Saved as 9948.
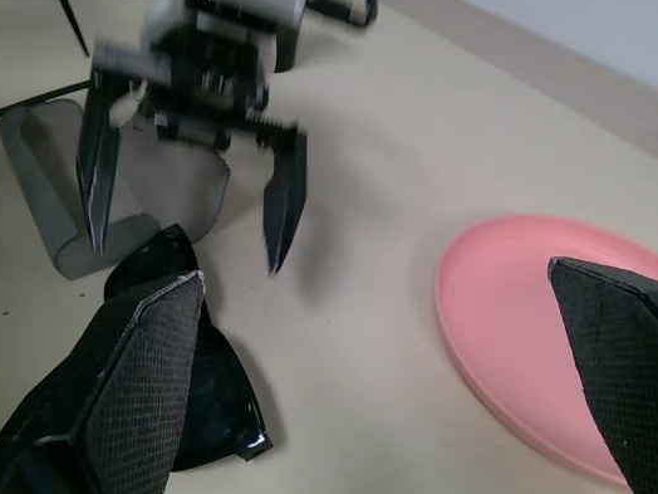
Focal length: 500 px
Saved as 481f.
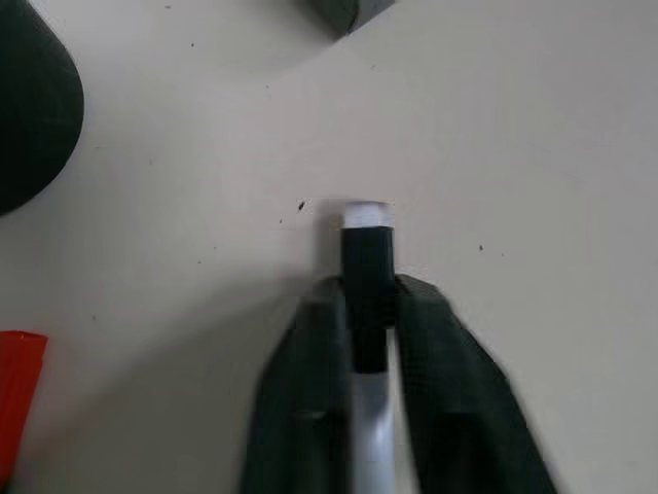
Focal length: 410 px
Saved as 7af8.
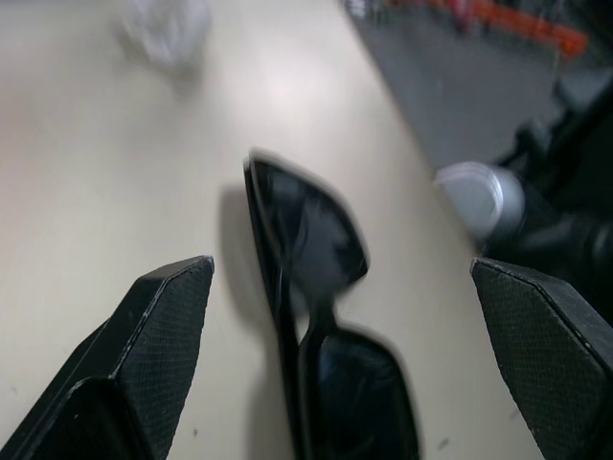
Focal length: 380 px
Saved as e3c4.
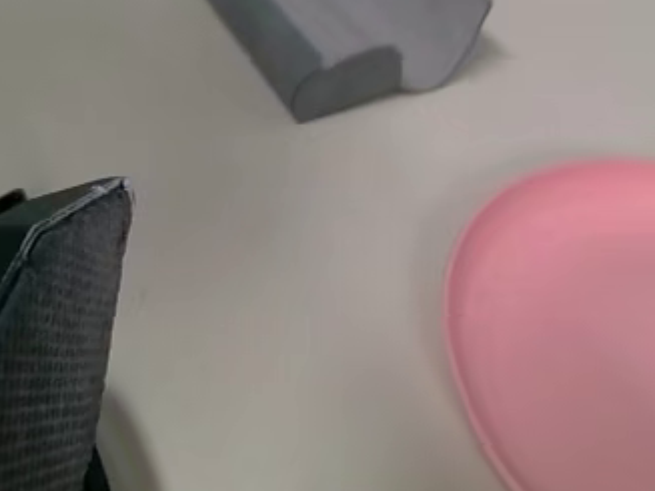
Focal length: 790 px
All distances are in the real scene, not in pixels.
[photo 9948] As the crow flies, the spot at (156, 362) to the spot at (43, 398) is 1.8 cm.
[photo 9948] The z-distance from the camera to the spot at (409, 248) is 35.3 cm.
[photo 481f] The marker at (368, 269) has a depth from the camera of 9.6 cm.
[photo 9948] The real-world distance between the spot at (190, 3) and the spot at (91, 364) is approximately 18.2 cm.
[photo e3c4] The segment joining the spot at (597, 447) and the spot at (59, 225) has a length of 22.7 cm.
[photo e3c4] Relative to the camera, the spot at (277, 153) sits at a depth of 35.4 cm.
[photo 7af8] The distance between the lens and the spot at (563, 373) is 6.5 cm.
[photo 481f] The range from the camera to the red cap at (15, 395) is 8.9 cm.
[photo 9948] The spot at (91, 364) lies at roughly 6.5 cm from the camera.
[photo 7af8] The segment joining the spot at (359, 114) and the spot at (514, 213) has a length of 20.9 cm.
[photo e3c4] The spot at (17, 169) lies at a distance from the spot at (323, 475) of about 18.4 cm.
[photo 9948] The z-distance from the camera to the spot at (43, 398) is 6.1 cm.
